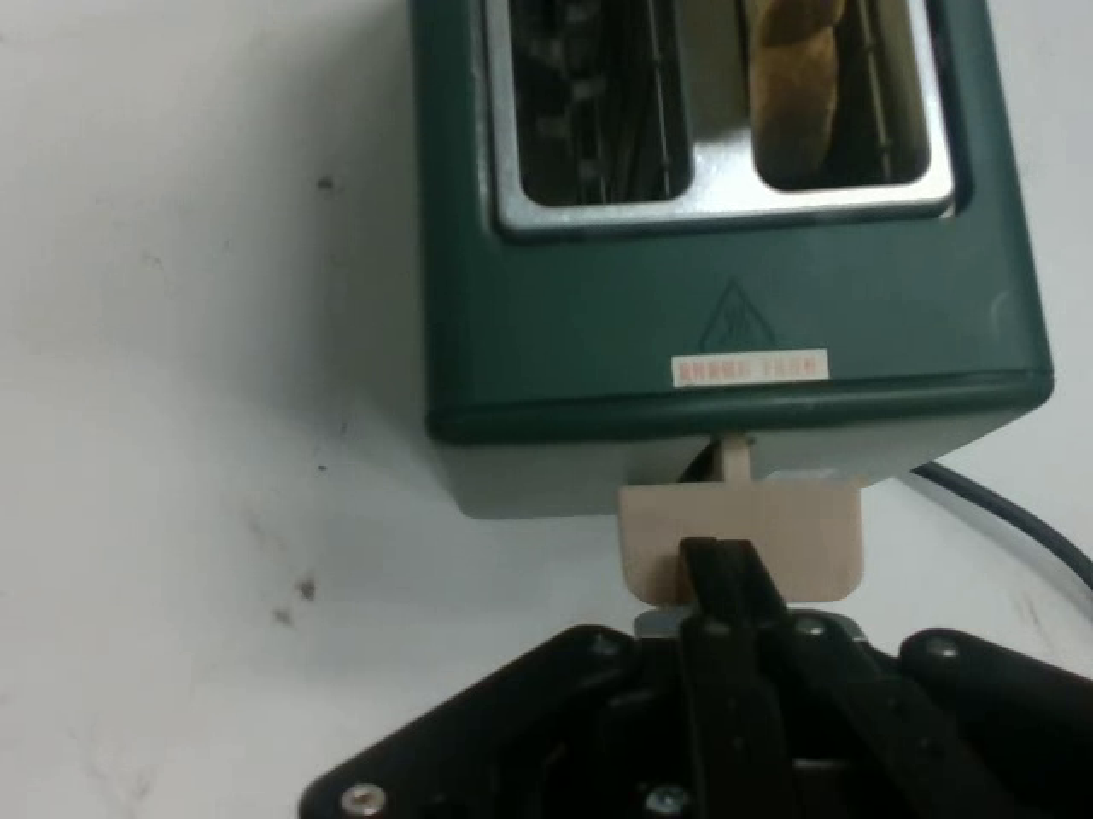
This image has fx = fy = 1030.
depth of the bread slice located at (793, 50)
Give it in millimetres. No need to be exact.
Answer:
202 millimetres
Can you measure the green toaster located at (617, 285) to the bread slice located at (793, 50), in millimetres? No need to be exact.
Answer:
56 millimetres
